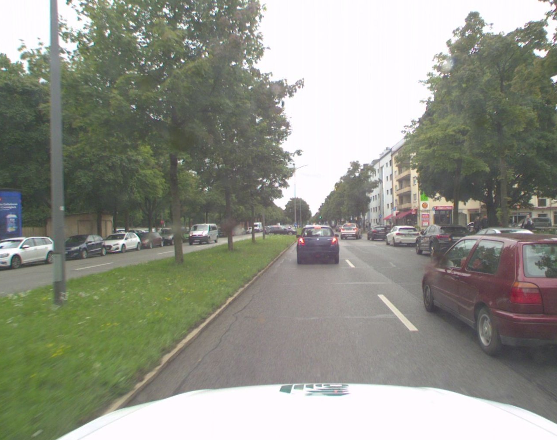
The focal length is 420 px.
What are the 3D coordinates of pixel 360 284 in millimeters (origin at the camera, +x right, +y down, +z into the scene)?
(2122, 1615, 10553)

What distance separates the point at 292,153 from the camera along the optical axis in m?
19.6

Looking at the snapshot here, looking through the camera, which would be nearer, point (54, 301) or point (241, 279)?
point (54, 301)

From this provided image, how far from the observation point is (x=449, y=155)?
2242 cm

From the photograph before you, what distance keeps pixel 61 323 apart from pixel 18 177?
103 feet

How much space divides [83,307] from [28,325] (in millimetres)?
1089

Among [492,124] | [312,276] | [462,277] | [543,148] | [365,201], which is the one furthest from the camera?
[365,201]

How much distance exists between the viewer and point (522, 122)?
17702 mm

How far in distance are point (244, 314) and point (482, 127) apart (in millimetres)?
16332

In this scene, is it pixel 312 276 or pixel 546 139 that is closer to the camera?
pixel 312 276

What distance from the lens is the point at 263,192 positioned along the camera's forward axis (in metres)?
29.4

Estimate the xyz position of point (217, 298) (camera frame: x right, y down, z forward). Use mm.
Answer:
(-1078, 1420, 7757)

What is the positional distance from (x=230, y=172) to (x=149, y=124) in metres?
6.84

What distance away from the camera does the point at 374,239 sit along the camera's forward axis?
39.0 metres

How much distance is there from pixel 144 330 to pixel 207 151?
8639 millimetres

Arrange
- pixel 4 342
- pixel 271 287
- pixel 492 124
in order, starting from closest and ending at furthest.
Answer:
pixel 4 342
pixel 271 287
pixel 492 124

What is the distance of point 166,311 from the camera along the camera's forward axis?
623cm

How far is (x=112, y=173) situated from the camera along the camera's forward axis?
28.9 m

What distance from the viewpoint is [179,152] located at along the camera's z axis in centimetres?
1051

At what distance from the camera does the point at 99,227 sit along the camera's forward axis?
5048 centimetres

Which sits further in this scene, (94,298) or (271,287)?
(271,287)

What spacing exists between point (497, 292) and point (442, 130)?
20.3 metres

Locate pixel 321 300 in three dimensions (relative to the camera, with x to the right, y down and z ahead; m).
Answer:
(0.89, 1.59, 8.34)
